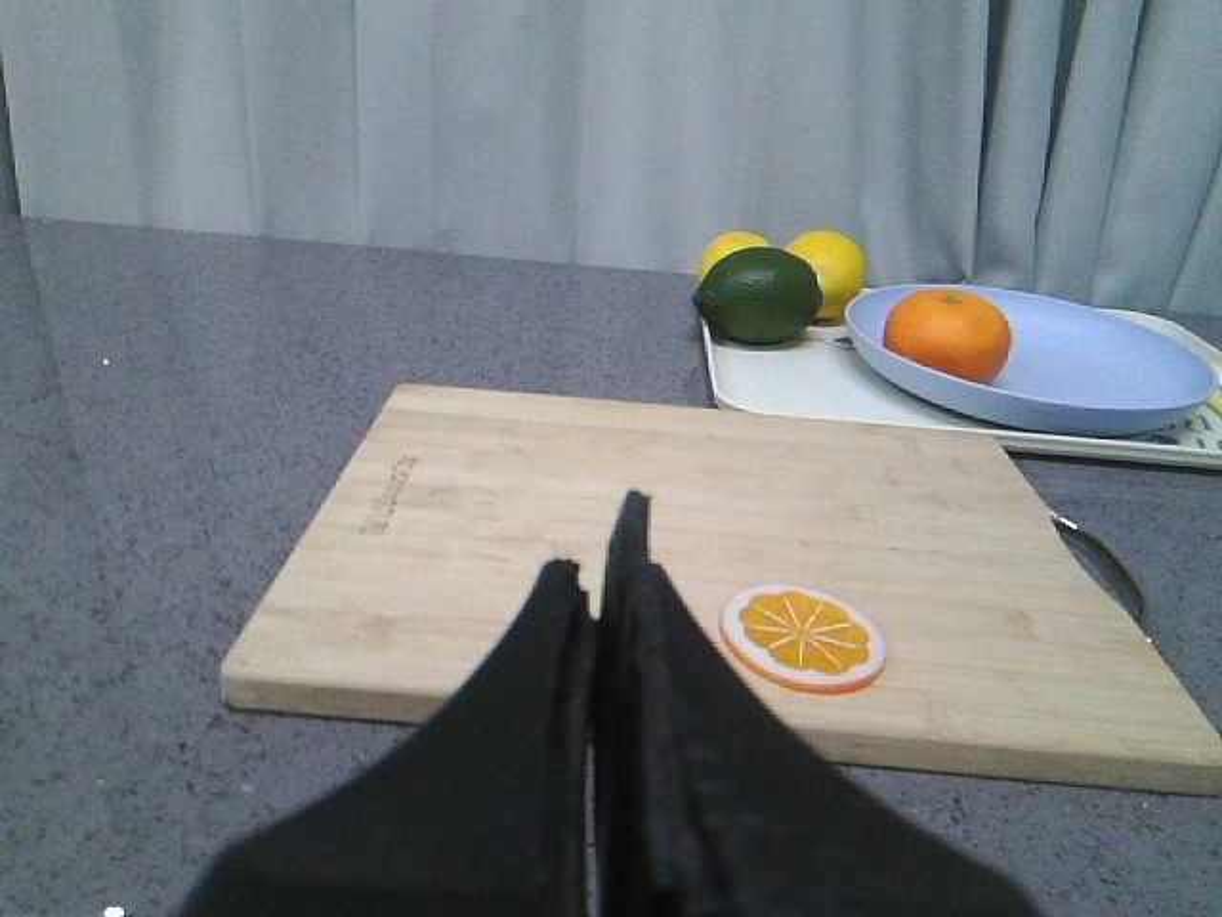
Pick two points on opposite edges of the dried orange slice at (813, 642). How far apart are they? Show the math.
Physical size ~ 5.8 cm
Edge pixels: (720, 617), (884, 662)
Apparent size = sqrt((884 - 720)**2 + (662 - 617)**2) = 170 px
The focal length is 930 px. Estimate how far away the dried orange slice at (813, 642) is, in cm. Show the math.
Distance = focal length * physical size / apparent size = 930 * 5.8 / 170 = 31.7 cm
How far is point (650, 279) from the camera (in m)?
0.791
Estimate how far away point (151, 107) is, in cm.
77.4
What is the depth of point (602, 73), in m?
0.751
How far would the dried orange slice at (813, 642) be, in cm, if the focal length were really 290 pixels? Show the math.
Distance = focal length * physical size / apparent size = 290 * 5.8 / 170 = 9.9 cm
